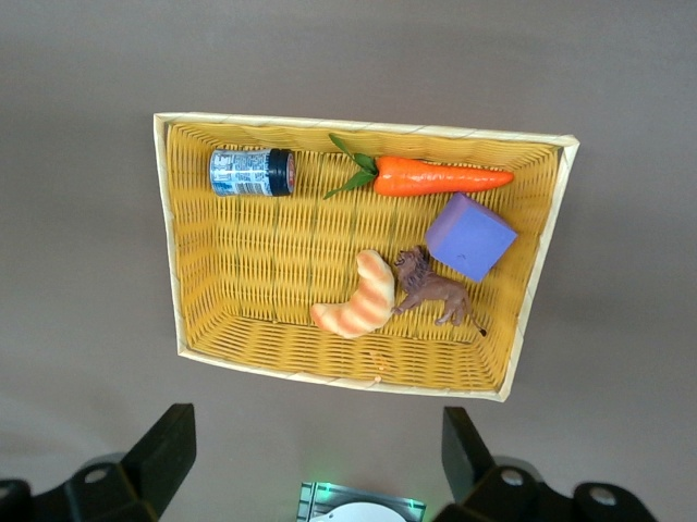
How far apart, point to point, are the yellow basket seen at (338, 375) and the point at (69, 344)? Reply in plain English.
roughly 0.395 m
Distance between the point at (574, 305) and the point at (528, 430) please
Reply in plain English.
0.193 m
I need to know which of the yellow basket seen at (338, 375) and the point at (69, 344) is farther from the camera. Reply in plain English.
Looks like the point at (69, 344).
